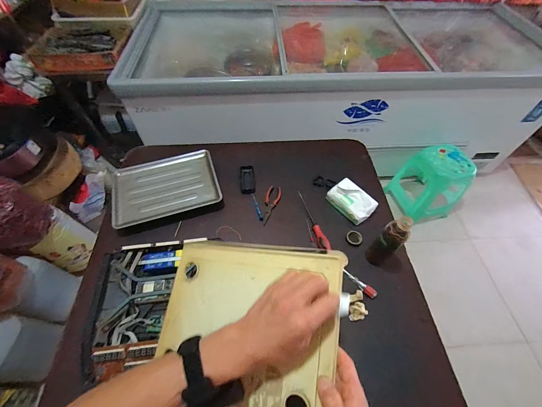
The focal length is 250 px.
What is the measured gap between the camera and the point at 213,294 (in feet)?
1.454

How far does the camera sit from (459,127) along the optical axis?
5.132 feet

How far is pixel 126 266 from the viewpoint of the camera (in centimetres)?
69.8

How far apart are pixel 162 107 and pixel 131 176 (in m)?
0.752

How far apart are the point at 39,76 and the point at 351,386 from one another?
2.357 meters

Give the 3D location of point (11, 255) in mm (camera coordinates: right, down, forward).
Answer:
(-1039, 209, 1021)

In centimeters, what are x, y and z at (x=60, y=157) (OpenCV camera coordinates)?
(-106.2, -23.3, 128.2)

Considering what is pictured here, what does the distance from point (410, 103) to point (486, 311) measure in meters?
1.206

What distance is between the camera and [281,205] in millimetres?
872

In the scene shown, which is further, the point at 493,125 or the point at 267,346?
the point at 493,125

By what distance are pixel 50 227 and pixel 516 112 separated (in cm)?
248.7

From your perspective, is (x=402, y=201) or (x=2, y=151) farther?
(x=402, y=201)

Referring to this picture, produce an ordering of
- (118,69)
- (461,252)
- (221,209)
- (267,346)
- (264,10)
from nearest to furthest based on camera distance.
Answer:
(267,346)
(221,209)
(118,69)
(461,252)
(264,10)

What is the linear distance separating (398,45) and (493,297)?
1768mm

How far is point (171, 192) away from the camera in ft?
2.864

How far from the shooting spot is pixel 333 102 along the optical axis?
1633mm

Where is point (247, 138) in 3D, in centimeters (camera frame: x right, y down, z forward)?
(-16.3, -45.1, 176.8)

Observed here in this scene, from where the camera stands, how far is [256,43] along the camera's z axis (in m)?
1.804

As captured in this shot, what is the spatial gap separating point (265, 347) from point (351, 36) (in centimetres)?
208.9

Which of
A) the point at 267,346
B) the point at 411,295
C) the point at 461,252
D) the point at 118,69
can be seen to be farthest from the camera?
the point at 461,252

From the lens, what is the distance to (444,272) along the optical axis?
147.5 centimetres

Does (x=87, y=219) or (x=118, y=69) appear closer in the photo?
(x=118, y=69)

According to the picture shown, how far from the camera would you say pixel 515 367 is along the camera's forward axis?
115.9 centimetres
